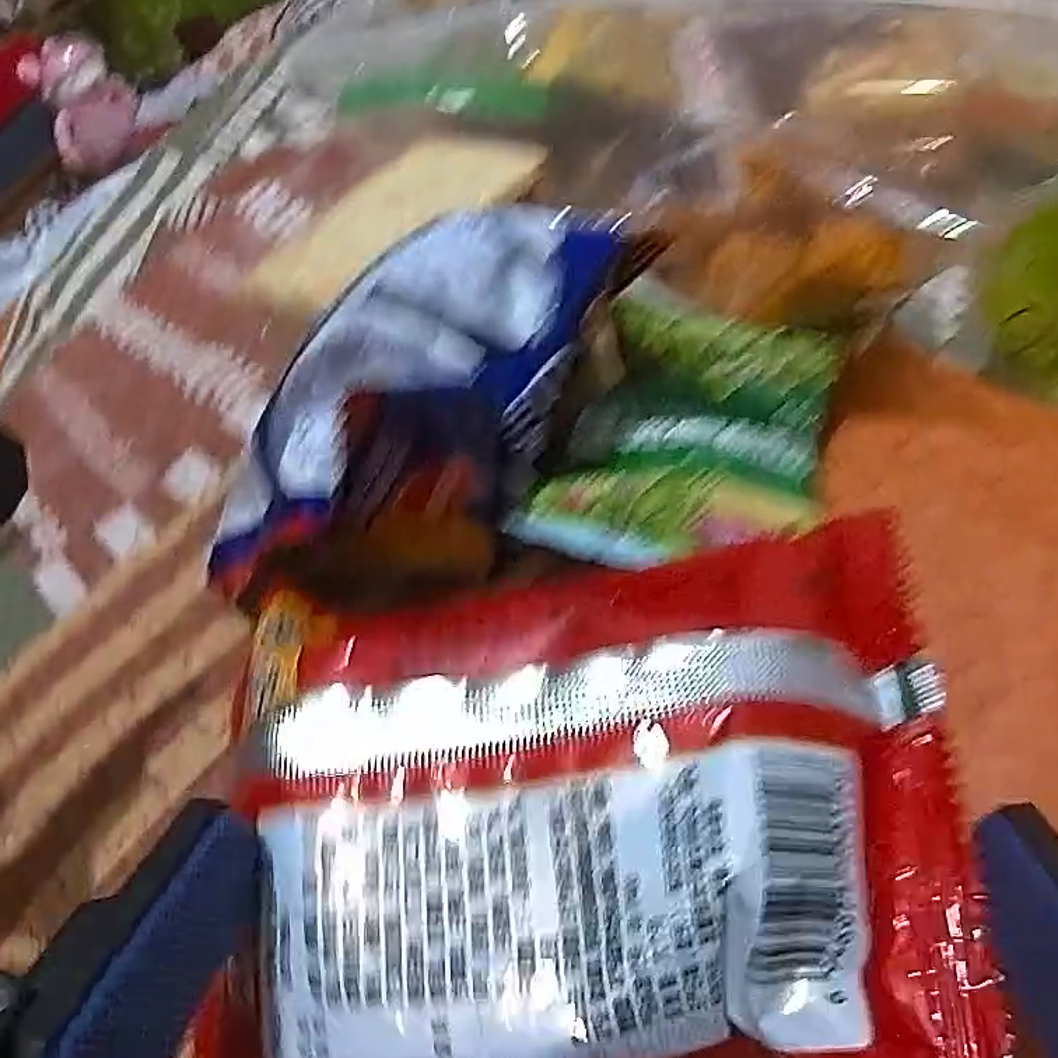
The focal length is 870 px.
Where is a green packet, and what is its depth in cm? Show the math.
Pixel: (699, 454)
Endpoints: (585, 411), (815, 480)
Size in pixels = √((815 − 585)² + (480 − 411)²) = 240 px
Real size ≈ 4.0 cm
Depth = focal length × real size / size in pixels = 870 × 4.0 / 240 = 14.5 cm
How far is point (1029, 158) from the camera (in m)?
0.17
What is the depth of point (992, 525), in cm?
14.4
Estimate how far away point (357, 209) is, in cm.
19.9
